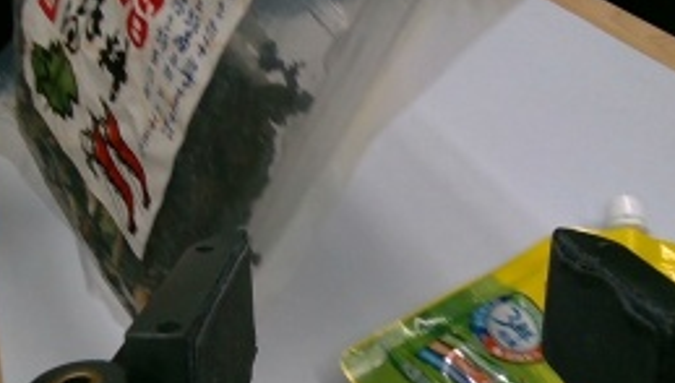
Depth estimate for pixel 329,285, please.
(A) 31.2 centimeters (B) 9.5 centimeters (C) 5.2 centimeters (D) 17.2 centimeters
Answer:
(A) 31.2 centimeters
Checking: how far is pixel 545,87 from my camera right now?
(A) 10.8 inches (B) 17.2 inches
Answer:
(B) 17.2 inches
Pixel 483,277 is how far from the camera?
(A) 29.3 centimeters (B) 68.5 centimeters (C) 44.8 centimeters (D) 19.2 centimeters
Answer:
(A) 29.3 centimeters
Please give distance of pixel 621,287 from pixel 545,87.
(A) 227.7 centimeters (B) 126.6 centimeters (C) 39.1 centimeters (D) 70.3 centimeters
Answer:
(C) 39.1 centimeters
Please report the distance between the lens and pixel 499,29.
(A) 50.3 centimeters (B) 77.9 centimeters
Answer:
(A) 50.3 centimeters
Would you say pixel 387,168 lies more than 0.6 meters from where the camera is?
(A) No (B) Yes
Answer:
(A) No
